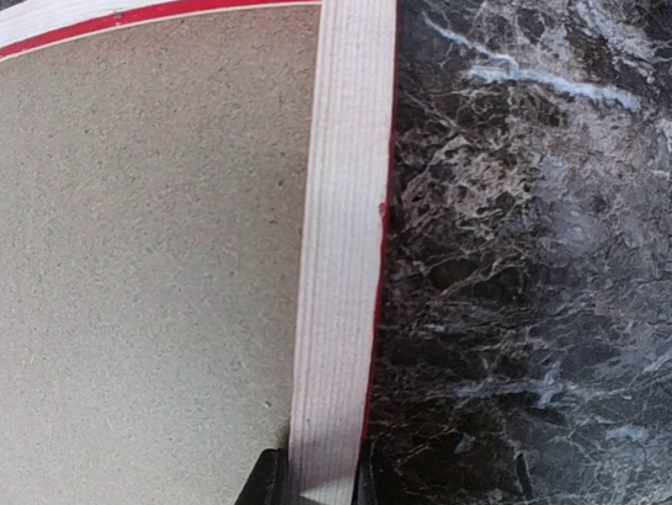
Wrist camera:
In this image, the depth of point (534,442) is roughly 3.7 in.
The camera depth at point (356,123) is 3.5 in.
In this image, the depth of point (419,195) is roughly 3.8 in.
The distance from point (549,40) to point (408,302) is 3.0 in.
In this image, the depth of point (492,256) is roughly 3.7 in.
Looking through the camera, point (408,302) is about 3.9 in away.
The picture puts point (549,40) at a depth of 3.5 in.
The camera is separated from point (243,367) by 4.0 in.
